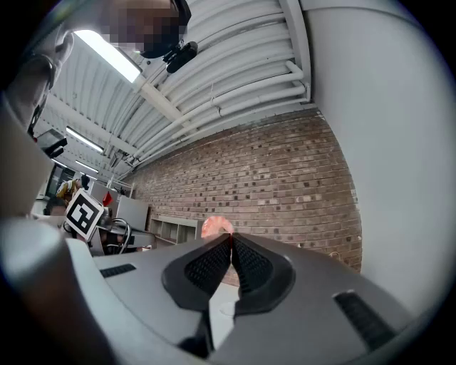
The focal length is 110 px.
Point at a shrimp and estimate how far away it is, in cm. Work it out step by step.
Position in the image: (212, 224)
Endpoints: (202, 227), (230, 223)
Apparent span = sqrt((230 - 202)**2 + (227 - 223)**2) = 28 px
True span ~ 3.3 cm
Depth = focal length * true span / apparent span = 110 * 3.3 / 28 = 13.0 cm
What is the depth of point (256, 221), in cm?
86.4
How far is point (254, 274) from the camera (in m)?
0.069
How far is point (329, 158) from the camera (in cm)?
75.7
